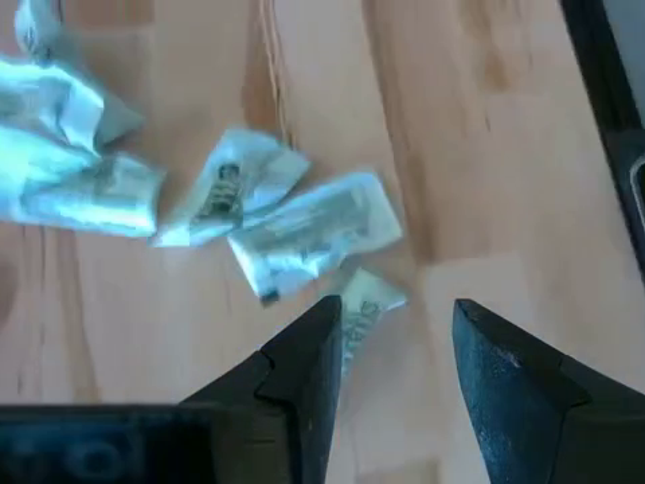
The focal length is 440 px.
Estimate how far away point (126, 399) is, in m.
0.153
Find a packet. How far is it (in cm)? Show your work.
Location: (49, 186)
Edge pixels: (62, 226), (76, 150)
Size in pixels = √((76 - 62)² + (226 - 150)²) = 77 px
Real size ≈ 2.9 cm
Distance from the camera = focal length · real size / size in pixels = 440 · 2.9 / 77 = 16.6 cm
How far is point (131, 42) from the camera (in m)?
0.178
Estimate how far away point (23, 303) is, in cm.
15.6
